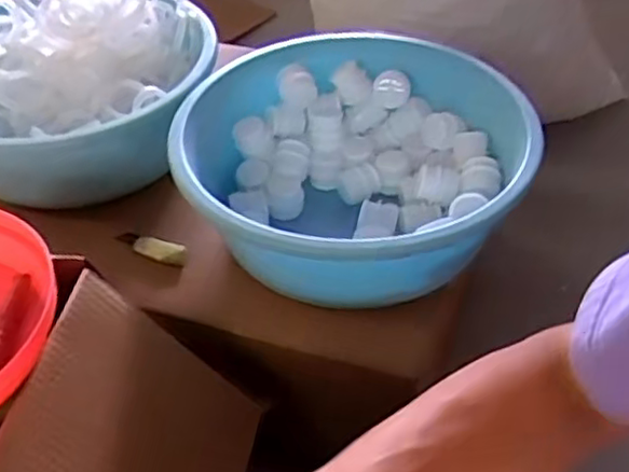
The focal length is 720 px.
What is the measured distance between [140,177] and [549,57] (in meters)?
0.94

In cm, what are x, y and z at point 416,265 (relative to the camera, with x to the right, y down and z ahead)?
(9.3, 2.7, 65.7)

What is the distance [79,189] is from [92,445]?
15.46 inches

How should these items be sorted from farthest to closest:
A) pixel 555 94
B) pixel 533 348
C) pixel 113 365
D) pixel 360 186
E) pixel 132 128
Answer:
pixel 555 94 → pixel 360 186 → pixel 132 128 → pixel 113 365 → pixel 533 348

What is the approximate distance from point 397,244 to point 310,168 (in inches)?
11.70

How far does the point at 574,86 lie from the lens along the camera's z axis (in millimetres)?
1580

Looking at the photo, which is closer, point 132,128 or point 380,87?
point 132,128

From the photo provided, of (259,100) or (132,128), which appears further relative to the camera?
(259,100)

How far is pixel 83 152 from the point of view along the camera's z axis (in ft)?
2.61

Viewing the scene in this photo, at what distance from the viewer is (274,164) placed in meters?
0.89

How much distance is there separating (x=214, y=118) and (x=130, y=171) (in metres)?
0.12

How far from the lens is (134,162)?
84.3 cm

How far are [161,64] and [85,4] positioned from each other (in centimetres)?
11.6

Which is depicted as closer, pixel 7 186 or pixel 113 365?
pixel 113 365

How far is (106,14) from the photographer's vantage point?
937 mm

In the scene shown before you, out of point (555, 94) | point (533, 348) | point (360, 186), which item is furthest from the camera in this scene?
point (555, 94)

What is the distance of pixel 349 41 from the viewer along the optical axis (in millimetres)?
988

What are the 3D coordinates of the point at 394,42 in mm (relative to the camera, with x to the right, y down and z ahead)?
(107, -259, 974)

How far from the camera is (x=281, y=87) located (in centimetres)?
90.9

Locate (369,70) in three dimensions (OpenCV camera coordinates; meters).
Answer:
(0.074, -0.221, 0.973)

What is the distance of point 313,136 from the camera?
0.91m

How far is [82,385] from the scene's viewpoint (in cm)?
56.7

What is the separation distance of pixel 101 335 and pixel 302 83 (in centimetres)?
44.8
